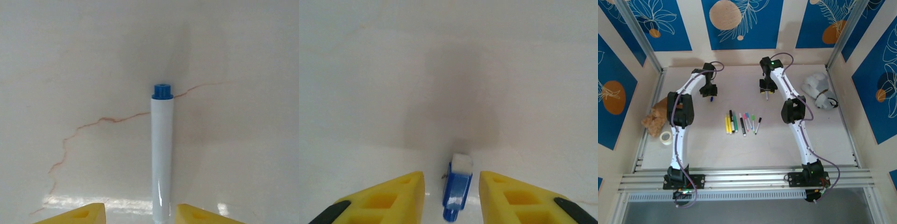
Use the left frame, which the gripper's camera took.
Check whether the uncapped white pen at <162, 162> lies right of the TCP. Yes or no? Yes
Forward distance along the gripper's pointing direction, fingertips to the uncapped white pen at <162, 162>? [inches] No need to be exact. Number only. 1
